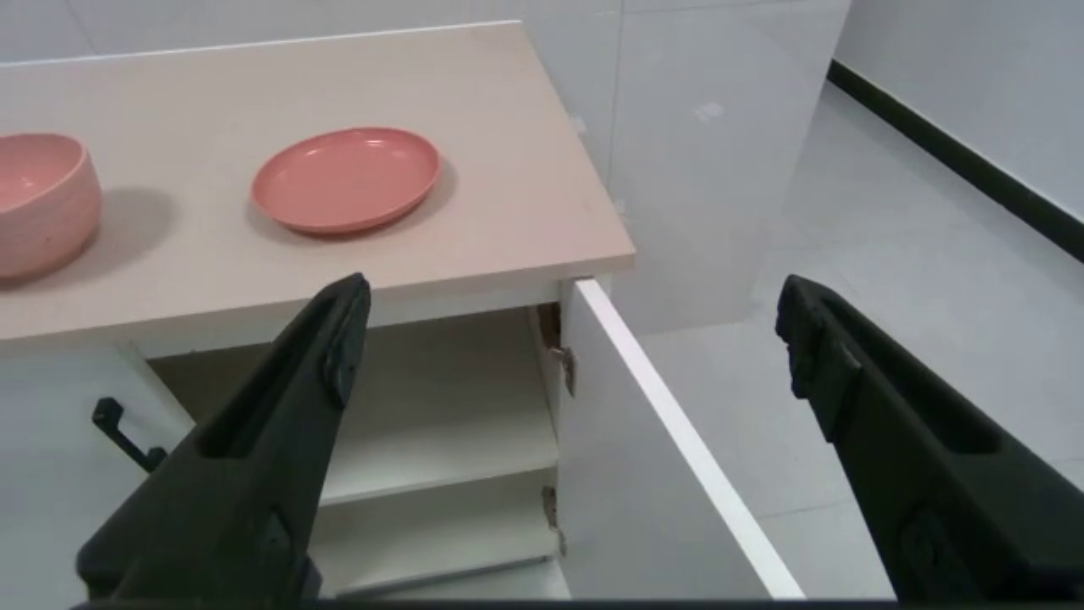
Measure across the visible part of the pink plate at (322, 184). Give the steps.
True span ≈ 16.6 cm
Edge pixels: (253, 196), (440, 165)
Span in pixels = √((440 − 253)² + (196 − 165)²) = 190 px
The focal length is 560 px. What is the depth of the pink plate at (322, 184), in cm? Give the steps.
Depth = focal length × true span ÷ span in pixels = 560 × 16.6 ÷ 190 = 48.9 cm
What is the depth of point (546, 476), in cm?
93.5
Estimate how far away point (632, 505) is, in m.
0.455
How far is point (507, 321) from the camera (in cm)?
85.6
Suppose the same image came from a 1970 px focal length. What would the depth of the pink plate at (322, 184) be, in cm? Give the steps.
Depth = focal length × true span ÷ span in pixels = 1970 × 16.6 ÷ 190 = 172.1 cm
